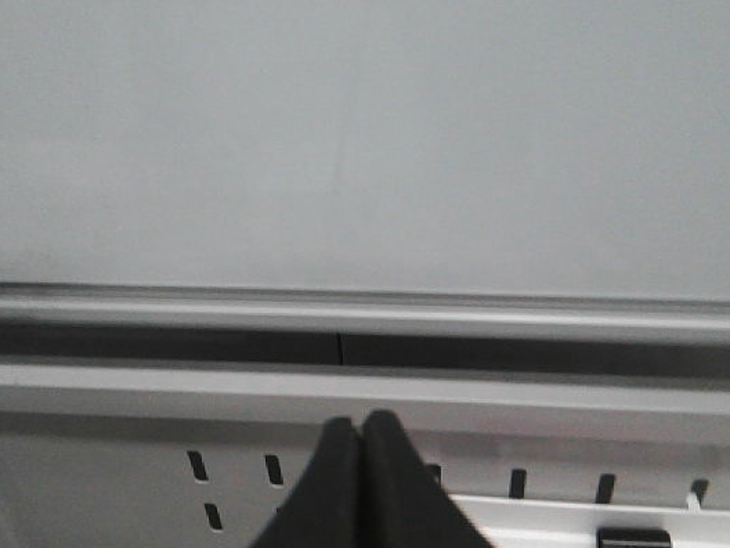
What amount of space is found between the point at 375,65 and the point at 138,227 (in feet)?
0.36

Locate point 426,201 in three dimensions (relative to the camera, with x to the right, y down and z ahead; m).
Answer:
(0.021, -0.025, 0.236)

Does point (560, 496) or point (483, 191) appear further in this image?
point (560, 496)

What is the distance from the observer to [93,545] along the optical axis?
1.316 ft

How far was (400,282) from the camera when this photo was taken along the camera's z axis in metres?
0.26

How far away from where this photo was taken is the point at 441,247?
0.24m

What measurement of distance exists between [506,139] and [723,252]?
0.281 feet

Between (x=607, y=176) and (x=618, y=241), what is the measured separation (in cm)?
2.6

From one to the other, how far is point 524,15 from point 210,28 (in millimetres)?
95

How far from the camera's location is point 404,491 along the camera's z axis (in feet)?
0.28

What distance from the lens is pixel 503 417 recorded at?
287 millimetres

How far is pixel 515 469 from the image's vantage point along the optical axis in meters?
0.32

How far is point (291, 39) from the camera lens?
21.0 cm

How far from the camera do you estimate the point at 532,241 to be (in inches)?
9.42

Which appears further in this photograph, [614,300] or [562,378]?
[562,378]

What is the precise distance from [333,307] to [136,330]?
90 mm

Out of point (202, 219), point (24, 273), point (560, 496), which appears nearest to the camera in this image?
point (202, 219)

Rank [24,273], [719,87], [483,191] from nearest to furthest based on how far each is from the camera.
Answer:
1. [719,87]
2. [483,191]
3. [24,273]

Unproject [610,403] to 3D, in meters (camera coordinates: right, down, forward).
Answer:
(0.100, 0.053, 0.277)

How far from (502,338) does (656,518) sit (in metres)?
0.13

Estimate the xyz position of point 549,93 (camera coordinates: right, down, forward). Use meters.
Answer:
(0.057, -0.055, 0.210)

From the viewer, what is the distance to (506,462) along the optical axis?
0.32m

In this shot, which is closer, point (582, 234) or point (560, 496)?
point (582, 234)
